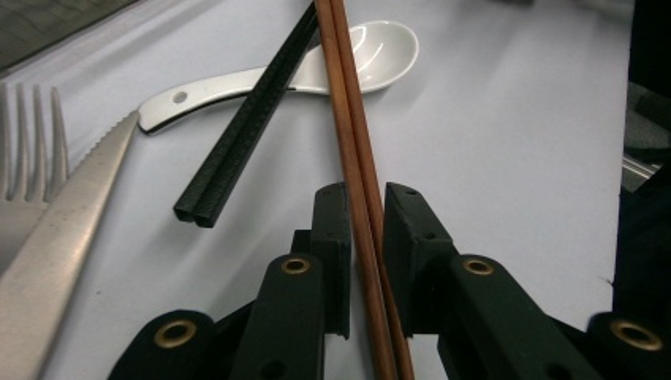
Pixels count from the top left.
- farthest of the spoon near x=372, y=48 and the surface at x=543, y=19: surface at x=543, y=19
- lens-to-surface at x=592, y=132 distance (cm): 19
- the brown chopsticks near x=348, y=119 z distance from camera (cm): 15
- the surface at x=621, y=92 depth (cm): 22
- estimated depth of the surface at x=589, y=105 (cm): 20
